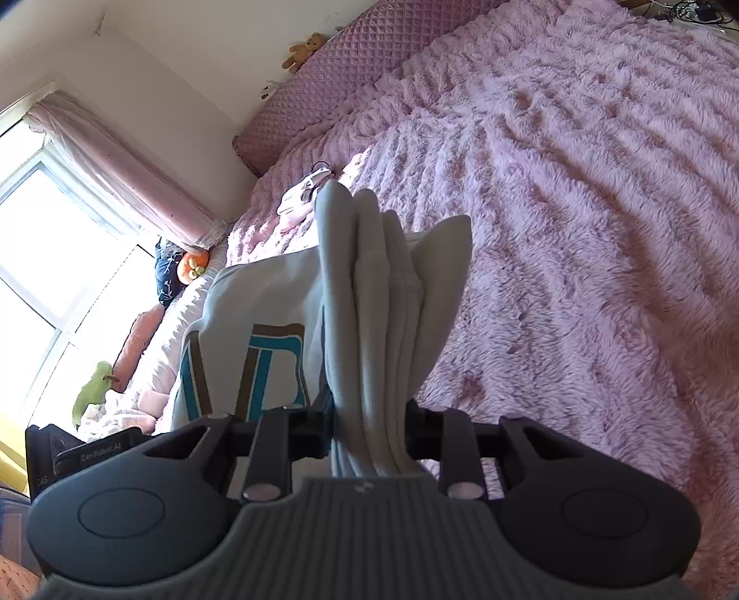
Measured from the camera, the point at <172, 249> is 1.63 m away.
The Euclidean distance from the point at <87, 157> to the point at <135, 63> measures 0.98 m.
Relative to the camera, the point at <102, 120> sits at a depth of 1.27 m.
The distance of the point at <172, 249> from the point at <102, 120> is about 0.91 m.
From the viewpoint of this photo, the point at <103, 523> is 0.04 m away.
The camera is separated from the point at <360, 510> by 0.05 m.
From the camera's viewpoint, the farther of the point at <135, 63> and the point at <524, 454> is the point at <135, 63>.
